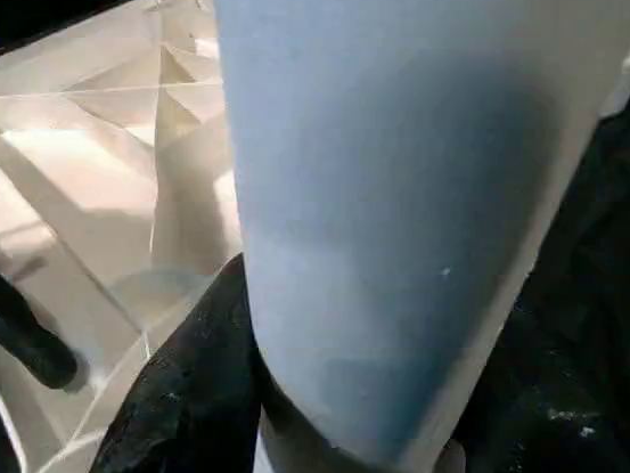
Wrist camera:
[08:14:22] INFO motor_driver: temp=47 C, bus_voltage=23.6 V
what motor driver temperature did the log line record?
the log line recorded a temperature of 47 C.
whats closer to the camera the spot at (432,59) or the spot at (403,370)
the spot at (432,59)
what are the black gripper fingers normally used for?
they're used for grabbing and holding things.
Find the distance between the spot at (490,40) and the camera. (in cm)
4 cm
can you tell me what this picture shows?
a close-up of a smooth pale bluish-white object between shiny black gripper fingers, with a cream-coloured surface with angular folds and shadows behind it on the left.
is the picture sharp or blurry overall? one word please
blurry
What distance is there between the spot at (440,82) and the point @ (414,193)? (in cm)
1 cm
